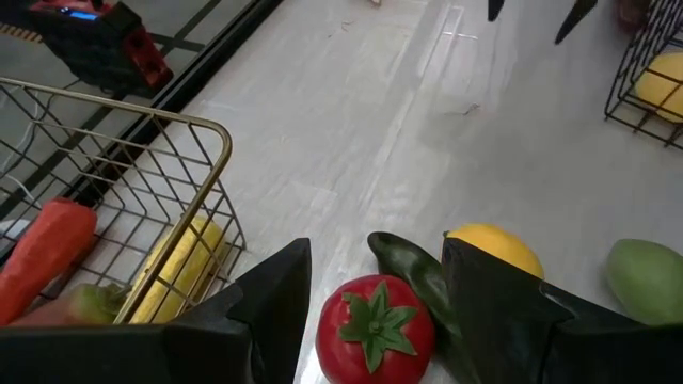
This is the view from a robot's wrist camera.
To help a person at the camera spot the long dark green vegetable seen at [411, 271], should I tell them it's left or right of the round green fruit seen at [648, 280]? Left
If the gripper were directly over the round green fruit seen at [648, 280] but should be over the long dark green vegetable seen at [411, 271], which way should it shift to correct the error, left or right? Left
